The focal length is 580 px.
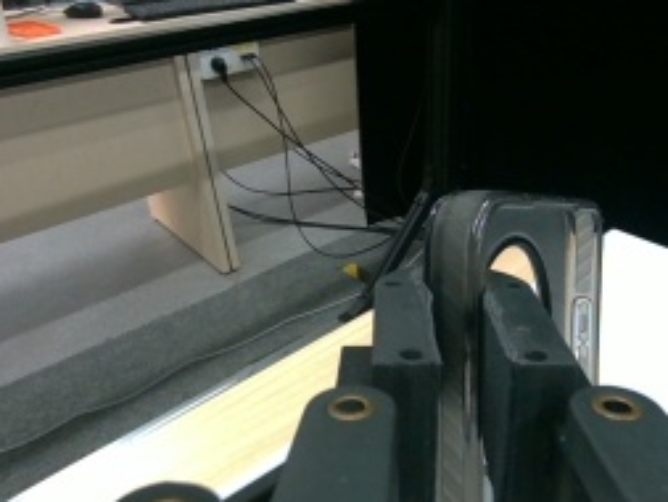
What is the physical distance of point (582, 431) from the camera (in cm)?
6.3

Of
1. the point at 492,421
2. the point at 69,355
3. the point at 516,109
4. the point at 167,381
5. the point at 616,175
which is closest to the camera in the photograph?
the point at 492,421

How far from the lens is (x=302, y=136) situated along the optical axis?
5.954 feet

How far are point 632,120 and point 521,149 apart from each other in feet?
0.96

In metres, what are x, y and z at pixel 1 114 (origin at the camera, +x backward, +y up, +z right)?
(-1.378, 0.300, -0.733)

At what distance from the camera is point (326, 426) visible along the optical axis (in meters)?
0.07

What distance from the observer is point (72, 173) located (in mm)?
1513

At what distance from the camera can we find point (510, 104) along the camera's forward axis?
1328mm

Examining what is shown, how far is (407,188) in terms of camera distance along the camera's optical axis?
1656mm

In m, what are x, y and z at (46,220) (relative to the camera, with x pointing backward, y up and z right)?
(-1.528, 0.074, -0.713)

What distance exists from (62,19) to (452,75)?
3.195 feet

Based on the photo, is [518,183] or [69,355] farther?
[69,355]

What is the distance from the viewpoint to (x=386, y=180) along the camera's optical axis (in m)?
1.64

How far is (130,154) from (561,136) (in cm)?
108.4

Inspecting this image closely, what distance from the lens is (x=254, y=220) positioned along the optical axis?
85.01 inches

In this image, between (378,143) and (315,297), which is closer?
(378,143)

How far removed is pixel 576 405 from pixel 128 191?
1.66 m

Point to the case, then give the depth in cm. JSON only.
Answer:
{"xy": [574, 268], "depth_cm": 11.5}
